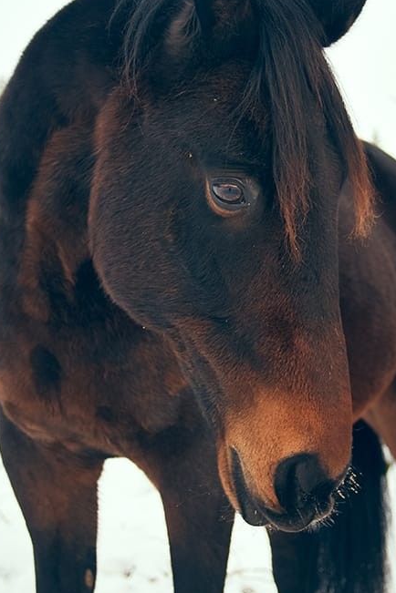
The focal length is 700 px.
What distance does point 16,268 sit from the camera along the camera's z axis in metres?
2.09

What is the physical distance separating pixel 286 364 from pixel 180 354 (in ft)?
1.21

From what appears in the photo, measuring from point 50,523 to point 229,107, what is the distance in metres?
1.53

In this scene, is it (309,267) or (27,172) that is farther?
(27,172)

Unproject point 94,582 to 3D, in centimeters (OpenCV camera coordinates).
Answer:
(-36, 99, 248)

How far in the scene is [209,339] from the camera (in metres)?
1.63

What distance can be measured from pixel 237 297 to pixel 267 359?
15 centimetres

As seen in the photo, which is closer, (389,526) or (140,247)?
(140,247)

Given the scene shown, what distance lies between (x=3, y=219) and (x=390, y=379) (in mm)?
1776

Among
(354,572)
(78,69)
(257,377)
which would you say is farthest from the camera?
(354,572)

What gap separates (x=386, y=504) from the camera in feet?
11.1

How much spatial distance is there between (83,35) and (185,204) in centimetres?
68

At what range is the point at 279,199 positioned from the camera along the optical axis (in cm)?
150

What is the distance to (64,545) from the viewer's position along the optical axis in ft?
7.91

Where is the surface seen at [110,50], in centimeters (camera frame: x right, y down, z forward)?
(-23, -66, 188)

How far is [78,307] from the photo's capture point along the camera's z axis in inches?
79.7

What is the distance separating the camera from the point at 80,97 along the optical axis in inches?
75.9

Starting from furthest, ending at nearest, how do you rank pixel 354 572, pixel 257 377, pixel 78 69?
pixel 354 572 > pixel 78 69 > pixel 257 377

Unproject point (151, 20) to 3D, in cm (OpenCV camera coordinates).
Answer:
(-12, -69, 173)

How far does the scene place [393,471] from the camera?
18.4 ft

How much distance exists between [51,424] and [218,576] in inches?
27.0

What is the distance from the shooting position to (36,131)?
2.01m

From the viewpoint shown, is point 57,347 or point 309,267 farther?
point 57,347
